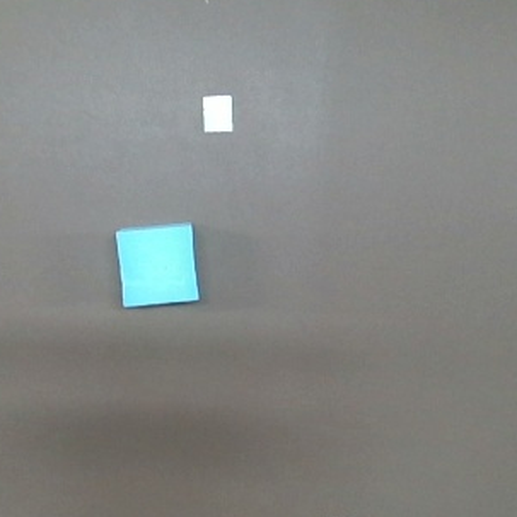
What's the camera depth reading for the light blue block (centimeters)? Spell it out.

fifty-five centimetres

How much jaw opening does the light blue block require (centimeters)? Spell it out.

six centimetres

